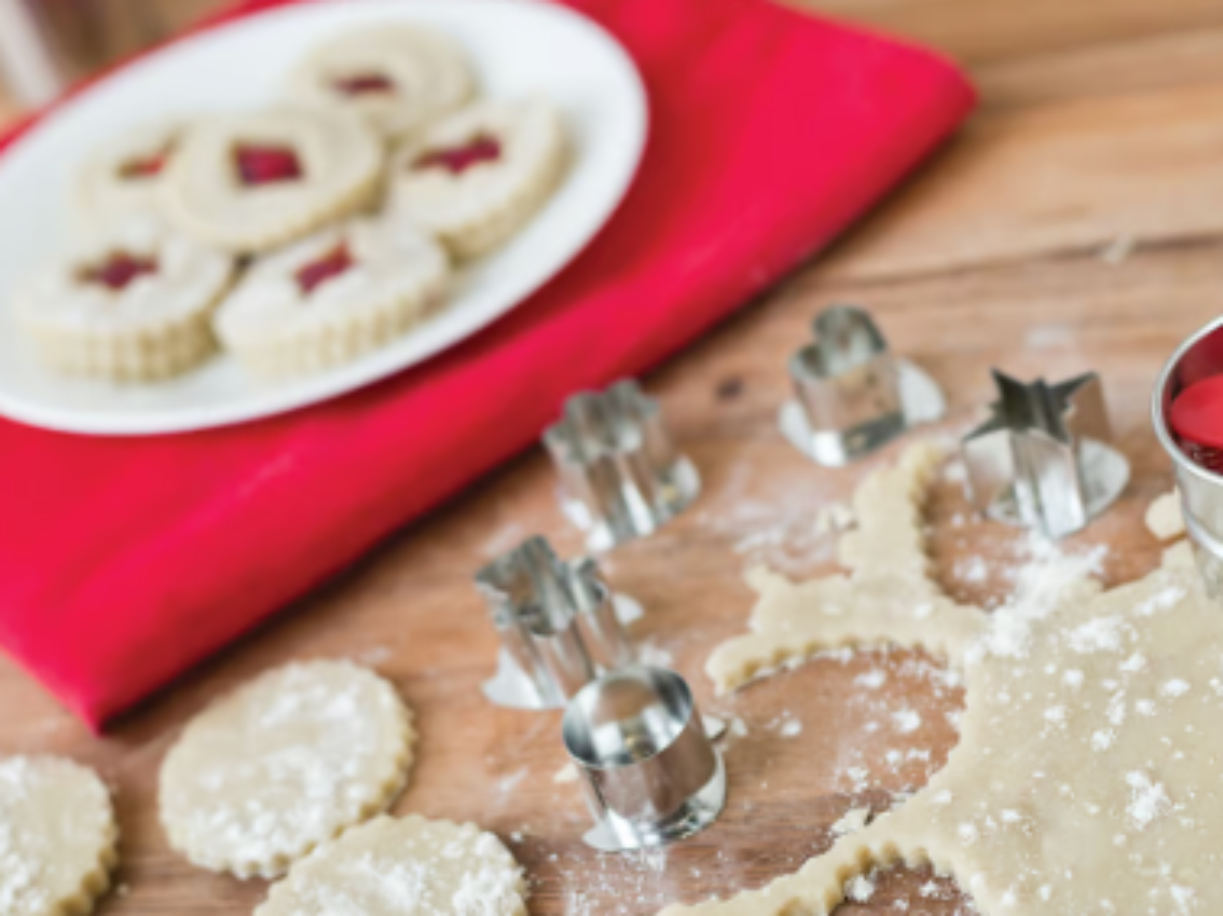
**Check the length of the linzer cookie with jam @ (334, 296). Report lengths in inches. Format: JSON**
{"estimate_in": 1.9}

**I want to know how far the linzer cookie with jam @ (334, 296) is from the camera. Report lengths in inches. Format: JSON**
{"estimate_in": 19.8}

